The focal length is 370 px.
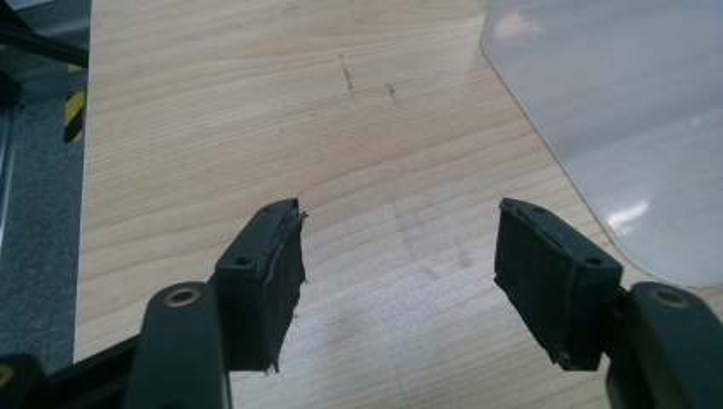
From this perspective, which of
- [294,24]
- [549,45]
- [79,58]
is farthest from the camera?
[79,58]

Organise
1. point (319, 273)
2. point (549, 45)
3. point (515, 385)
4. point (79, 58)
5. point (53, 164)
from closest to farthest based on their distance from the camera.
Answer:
point (515, 385) < point (319, 273) < point (549, 45) < point (53, 164) < point (79, 58)

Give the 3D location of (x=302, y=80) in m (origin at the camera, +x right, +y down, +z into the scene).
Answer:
(-0.033, -0.070, 0.210)

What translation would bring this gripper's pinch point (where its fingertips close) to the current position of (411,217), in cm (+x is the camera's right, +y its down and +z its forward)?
(1.2, 0.0, 5.5)

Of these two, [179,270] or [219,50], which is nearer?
[179,270]

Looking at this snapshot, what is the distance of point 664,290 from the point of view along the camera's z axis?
0.065m

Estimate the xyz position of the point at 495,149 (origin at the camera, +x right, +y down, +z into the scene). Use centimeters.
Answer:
(6.6, -2.7, 18.1)

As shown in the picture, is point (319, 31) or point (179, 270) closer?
point (179, 270)

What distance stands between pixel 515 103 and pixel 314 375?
0.163m

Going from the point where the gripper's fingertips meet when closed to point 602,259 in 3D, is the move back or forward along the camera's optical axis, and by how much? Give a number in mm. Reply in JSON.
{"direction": "back", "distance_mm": 42}

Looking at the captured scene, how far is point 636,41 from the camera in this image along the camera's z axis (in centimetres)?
20.7

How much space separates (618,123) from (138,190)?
241 millimetres

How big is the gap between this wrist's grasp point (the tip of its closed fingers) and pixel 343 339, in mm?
60

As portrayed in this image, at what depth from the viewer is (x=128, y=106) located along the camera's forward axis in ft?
0.689

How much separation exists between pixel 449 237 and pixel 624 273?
0.234 feet

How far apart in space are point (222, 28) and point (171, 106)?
0.221 ft

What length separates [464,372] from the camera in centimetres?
13.7

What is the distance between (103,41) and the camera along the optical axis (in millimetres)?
238

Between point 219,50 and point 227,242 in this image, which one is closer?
point 227,242

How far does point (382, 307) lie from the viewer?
150 millimetres

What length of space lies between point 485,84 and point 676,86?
0.317ft

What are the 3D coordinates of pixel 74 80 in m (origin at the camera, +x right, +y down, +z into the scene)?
(-0.832, -0.355, 1.064)

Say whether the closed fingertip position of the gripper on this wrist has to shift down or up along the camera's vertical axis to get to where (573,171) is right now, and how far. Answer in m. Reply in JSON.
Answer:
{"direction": "up", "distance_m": 0.022}

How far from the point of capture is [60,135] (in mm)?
990

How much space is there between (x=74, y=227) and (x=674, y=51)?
1083 mm

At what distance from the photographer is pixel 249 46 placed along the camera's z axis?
8.92 inches

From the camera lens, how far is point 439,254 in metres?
0.158
